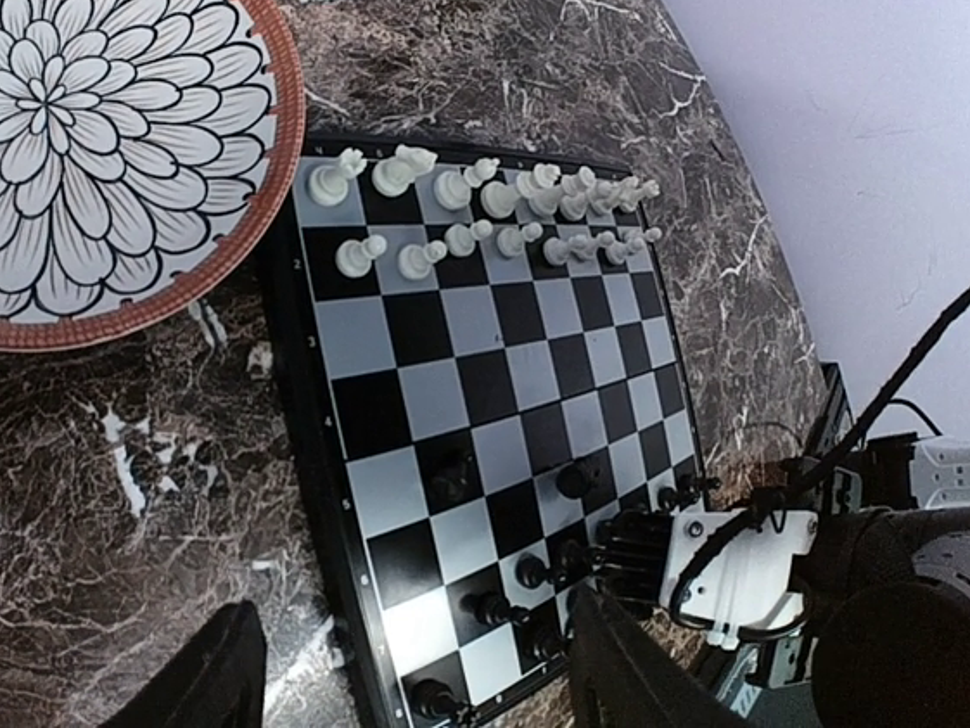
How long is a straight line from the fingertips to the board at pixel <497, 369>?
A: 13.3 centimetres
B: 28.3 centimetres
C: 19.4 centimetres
C
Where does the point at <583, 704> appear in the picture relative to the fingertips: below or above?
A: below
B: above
A
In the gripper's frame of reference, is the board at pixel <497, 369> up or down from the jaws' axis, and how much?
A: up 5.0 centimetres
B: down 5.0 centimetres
B
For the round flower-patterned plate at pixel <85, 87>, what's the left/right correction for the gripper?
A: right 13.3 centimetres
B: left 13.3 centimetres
B
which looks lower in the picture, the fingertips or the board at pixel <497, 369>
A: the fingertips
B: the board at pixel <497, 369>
A
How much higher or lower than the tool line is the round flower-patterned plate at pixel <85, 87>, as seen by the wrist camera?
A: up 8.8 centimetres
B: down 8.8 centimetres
A
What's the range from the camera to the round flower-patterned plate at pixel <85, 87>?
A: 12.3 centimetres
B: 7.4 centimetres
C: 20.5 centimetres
C
